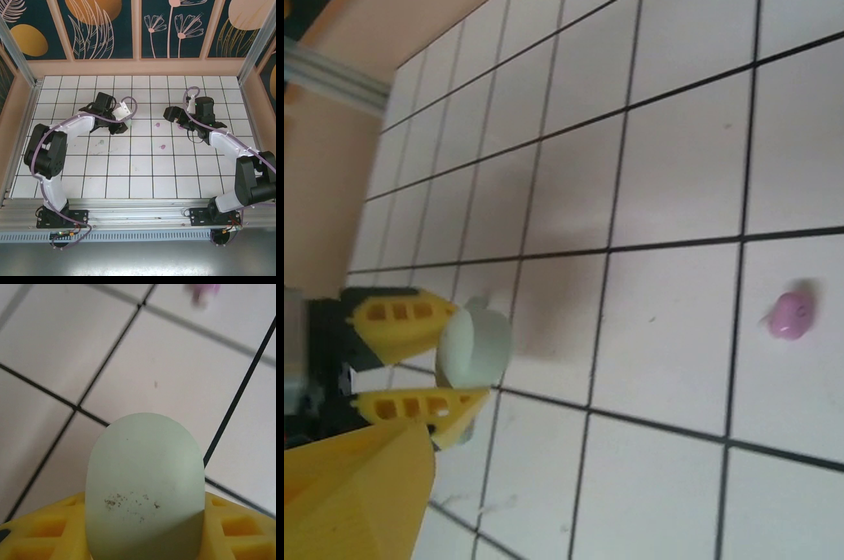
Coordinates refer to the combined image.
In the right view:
How much farther forward along the gripper's axis is the tiny purple-pink plastic earbud seen at (x=791, y=315) than the fingertips in centimeters?

11.9 cm

Does the end effector need a leftward or rightward shift to align with the tiny purple-pink plastic earbud seen at (x=791, y=315)?

Right

